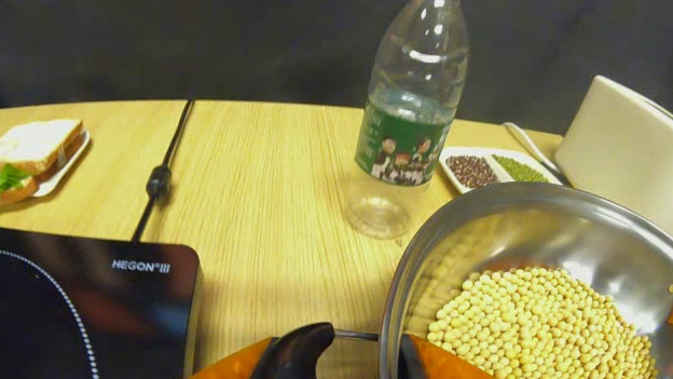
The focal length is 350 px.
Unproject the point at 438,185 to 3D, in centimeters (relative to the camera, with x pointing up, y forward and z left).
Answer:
(0.4, 30.0, -9.1)

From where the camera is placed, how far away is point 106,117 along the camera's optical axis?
0.345 meters

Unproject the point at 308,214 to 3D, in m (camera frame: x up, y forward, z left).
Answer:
(-0.021, 0.250, 0.020)

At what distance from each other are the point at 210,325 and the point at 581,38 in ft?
2.358

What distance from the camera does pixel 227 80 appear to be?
0.468 metres

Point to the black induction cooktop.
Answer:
[22, 316]

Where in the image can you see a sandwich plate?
(16,160)

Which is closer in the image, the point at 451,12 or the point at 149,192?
the point at 451,12

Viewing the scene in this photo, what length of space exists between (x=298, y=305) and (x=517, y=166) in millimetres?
277

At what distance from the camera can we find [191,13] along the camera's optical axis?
0.392 meters

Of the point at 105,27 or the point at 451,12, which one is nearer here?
the point at 451,12

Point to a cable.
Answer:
[160,176]

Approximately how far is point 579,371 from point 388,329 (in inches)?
4.92

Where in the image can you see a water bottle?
(412,111)

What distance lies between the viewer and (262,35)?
43.1 centimetres

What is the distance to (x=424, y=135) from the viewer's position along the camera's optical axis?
177 millimetres

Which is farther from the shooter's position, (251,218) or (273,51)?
(273,51)

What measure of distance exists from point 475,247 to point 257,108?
318mm

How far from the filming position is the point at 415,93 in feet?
0.535

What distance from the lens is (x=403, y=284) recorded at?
0.401 ft

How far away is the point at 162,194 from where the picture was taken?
9.36 inches

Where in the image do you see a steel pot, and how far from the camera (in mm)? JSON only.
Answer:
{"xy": [561, 230], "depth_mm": 176}
